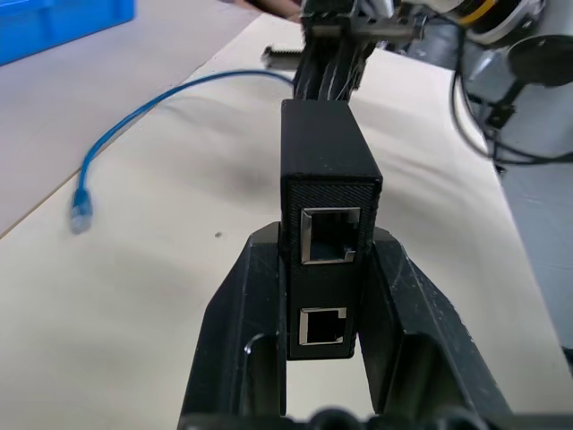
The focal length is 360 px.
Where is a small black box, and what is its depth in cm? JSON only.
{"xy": [331, 178], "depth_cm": 6.8}
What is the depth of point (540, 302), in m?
0.270
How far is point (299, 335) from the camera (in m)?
0.084
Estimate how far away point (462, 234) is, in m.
0.313
